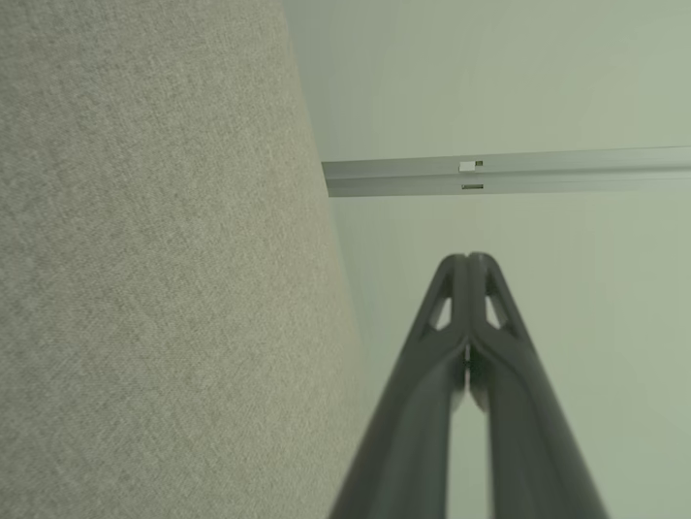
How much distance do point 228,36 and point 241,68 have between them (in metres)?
0.019

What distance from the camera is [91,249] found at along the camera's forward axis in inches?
7.34

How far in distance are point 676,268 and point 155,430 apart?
0.762m

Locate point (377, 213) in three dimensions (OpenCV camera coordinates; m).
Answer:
(0.055, -0.074, 0.784)

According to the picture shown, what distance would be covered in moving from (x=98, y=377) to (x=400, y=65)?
556mm

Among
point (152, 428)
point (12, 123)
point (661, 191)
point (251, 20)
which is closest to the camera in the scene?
point (12, 123)

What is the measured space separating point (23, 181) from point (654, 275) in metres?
0.800

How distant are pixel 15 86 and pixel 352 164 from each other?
23.58 inches

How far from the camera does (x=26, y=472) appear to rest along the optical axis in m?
0.165

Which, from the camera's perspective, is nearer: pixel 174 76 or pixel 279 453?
pixel 174 76

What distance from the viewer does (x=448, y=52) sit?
0.598 meters

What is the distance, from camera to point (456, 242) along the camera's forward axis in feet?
2.521

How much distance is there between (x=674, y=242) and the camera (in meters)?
0.652

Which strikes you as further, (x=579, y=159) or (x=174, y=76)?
(x=579, y=159)

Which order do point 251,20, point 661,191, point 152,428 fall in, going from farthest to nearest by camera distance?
point 661,191 → point 251,20 → point 152,428

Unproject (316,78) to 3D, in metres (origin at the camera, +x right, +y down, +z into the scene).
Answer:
(-0.038, -0.254, 0.682)

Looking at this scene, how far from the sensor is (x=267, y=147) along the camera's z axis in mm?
313

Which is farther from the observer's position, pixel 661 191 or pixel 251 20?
pixel 661 191

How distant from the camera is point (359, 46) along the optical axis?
2.074 ft

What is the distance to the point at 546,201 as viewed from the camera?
678 millimetres

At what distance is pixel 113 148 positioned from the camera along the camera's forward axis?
0.196 metres

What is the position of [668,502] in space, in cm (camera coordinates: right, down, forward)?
(73.5, 56.8, 96.8)

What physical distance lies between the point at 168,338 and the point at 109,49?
0.378 feet
